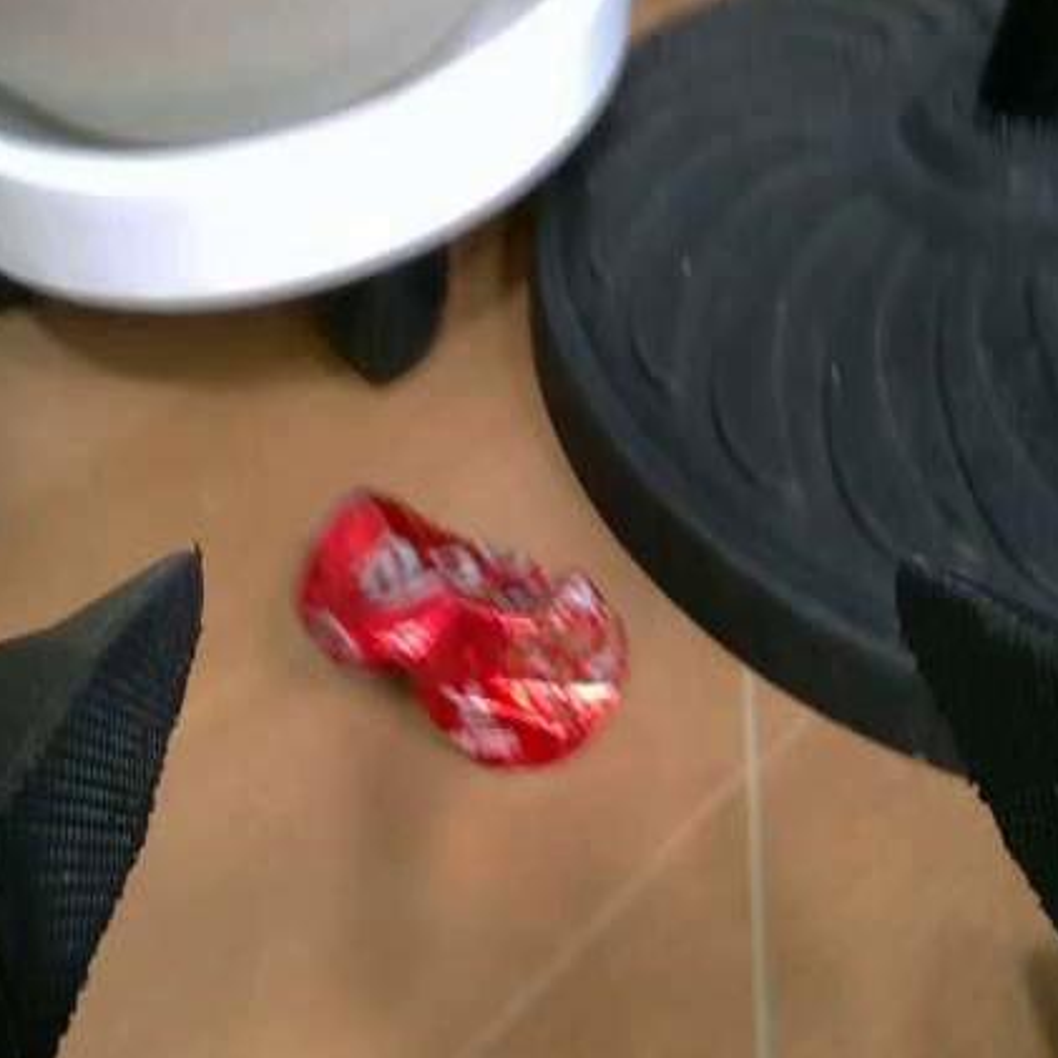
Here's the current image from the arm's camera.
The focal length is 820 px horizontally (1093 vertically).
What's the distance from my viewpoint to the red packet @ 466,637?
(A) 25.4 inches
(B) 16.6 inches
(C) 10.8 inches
C
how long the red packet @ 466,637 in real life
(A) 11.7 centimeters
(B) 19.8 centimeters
A
